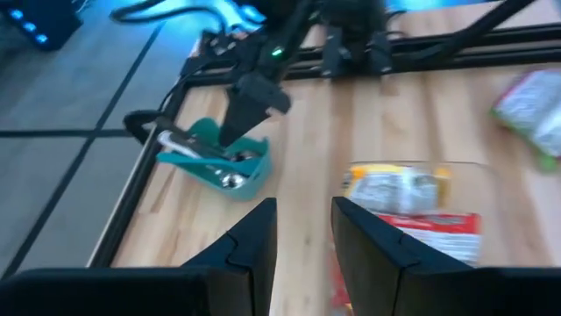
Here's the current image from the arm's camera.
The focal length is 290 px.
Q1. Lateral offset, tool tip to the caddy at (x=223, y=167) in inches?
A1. For the caddy at (x=223, y=167): 4.1 in left.

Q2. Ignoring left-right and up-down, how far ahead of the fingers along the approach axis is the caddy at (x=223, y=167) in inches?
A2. The caddy at (x=223, y=167) is 12.6 in ahead.

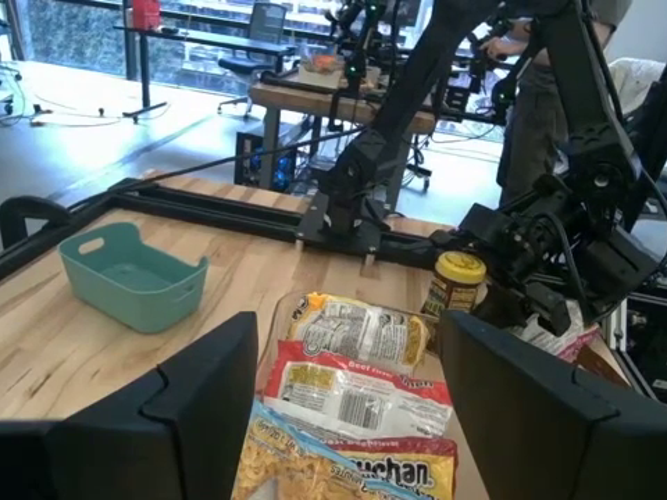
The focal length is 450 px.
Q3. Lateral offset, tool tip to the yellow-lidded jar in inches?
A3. For the yellow-lidded jar: 5.6 in right.

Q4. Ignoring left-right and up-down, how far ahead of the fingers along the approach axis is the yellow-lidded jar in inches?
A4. The yellow-lidded jar is 13.8 in ahead.

